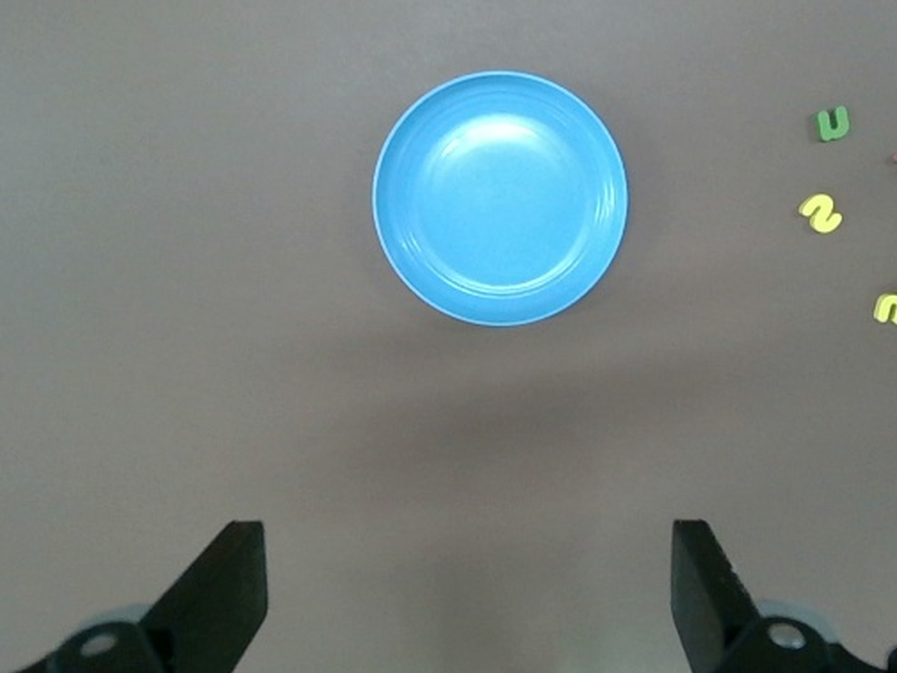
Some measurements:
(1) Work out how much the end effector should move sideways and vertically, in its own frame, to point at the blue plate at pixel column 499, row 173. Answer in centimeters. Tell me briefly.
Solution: Go 0.3 centimeters to the left and 10.9 centimeters up.
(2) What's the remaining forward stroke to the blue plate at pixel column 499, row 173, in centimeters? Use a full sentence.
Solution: Along where the gripper points, the separation between its tips and the blue plate at pixel column 499, row 173 is 39.6 centimeters.
